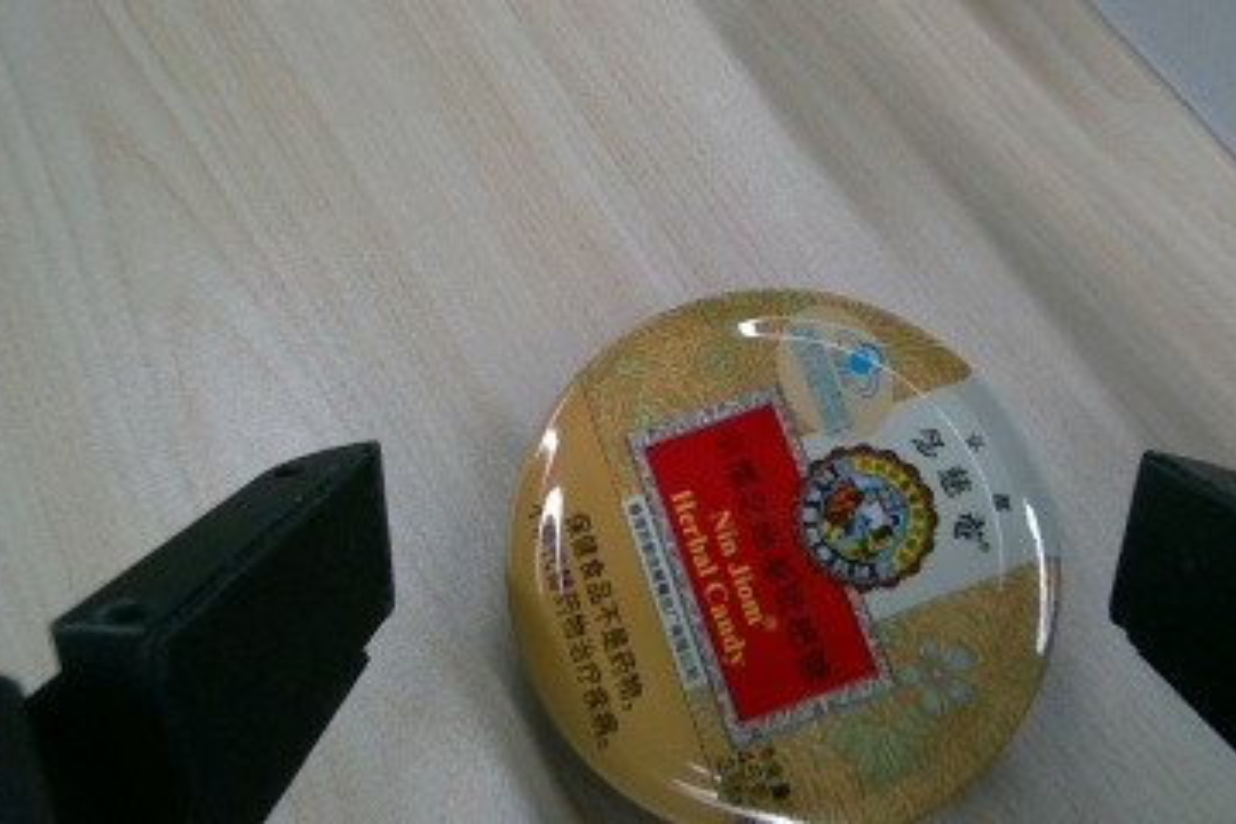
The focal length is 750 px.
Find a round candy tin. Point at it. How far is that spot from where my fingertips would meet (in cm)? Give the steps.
Where the fingertips would meet: at (734, 455), depth: about 11.2 cm
Round candy tin: at (784, 564), depth: about 9.4 cm
Forward = object depth - fingertip depth = 9.4 - 11.2 = -1.8 cm
Right of the fingertips: about 0.5 cm
Down from the fingertips: about 1.3 cm
Total distance = sqrt(forward^2 + right^2 + down^2) = sqrt((-1.8)^2 + 0.5^2 + 1.3^2) = 2.3 cm
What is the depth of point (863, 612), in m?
0.09
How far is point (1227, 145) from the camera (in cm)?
13.2
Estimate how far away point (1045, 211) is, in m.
0.13
